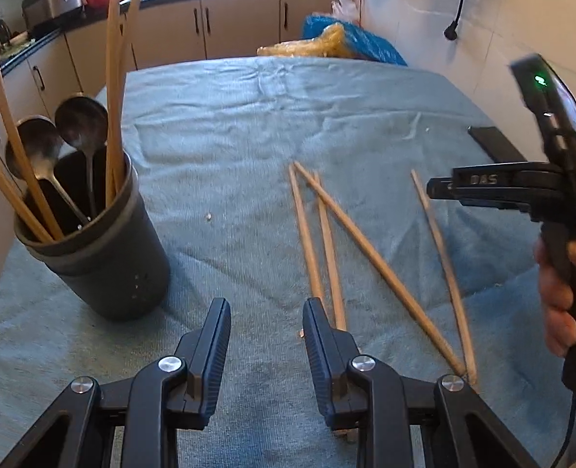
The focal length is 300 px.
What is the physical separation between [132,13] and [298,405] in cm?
25.6

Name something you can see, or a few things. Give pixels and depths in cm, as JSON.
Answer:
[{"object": "dark utensil holder", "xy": [110, 264], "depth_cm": 14.1}]

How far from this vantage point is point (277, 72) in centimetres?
45.1

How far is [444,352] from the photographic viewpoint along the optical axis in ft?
0.611

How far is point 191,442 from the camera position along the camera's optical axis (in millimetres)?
143

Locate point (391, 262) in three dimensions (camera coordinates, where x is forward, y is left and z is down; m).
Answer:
(0.237, -0.086, 0.024)

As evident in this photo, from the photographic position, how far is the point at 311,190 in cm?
28.1

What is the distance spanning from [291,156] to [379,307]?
181 millimetres

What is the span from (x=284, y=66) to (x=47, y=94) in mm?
1187

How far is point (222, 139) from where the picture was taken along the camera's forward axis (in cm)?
32.4

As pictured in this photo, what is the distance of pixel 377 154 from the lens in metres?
0.325

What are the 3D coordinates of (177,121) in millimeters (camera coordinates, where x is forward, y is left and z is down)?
(347, 142, -146)

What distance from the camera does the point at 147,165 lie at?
291 mm

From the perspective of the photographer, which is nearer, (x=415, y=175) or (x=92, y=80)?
(x=415, y=175)

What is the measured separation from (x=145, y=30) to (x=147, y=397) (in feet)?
5.098

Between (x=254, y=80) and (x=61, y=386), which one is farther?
(x=254, y=80)

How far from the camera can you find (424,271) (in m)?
0.234
